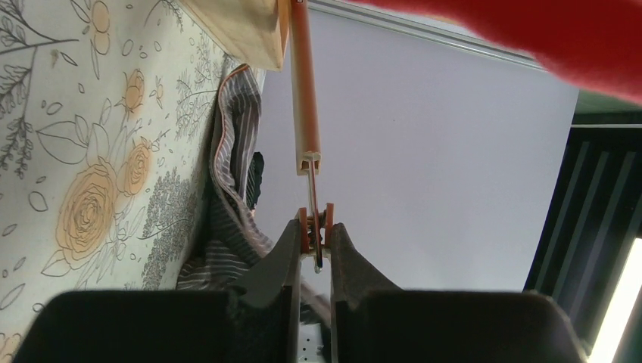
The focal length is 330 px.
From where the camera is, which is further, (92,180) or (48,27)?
(92,180)

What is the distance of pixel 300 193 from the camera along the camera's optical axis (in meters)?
0.931

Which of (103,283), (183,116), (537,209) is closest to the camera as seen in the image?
(103,283)

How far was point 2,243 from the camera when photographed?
3.46 inches

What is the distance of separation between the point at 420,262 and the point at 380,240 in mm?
156

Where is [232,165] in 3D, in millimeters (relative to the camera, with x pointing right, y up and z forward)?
(-94, 20, 341)

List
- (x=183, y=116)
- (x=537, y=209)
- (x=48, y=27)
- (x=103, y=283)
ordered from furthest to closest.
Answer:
(x=537, y=209), (x=183, y=116), (x=103, y=283), (x=48, y=27)

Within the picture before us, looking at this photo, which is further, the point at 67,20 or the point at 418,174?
the point at 418,174

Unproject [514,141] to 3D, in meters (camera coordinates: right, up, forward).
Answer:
(0.593, 0.133, 0.999)

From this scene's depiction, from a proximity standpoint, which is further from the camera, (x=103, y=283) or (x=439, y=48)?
(x=439, y=48)

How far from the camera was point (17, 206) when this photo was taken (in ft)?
0.297

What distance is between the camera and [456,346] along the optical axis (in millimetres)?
30

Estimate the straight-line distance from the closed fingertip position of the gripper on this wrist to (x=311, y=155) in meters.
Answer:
0.033

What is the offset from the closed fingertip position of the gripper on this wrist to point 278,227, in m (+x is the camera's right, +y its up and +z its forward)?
(-0.122, -0.105, 0.788)

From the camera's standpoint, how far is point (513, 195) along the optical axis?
1.024 meters

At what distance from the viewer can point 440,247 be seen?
102.1cm

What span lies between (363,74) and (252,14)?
0.783 metres

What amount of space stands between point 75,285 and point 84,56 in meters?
0.086

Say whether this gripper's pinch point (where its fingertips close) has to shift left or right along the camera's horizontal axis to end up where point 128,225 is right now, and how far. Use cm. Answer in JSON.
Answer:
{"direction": "left", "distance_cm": 9.7}

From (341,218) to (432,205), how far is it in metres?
0.284

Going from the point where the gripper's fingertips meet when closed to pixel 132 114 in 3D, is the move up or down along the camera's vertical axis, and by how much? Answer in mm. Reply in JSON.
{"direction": "up", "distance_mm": 52}

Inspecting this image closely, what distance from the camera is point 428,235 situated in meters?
1.008

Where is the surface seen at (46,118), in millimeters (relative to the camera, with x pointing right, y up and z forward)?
(-82, 19, 95)

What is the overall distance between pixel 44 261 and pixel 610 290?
2.625 metres

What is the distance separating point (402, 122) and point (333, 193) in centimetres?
28.8

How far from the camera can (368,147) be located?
0.941 metres

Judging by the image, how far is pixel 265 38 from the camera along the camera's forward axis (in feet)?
0.705
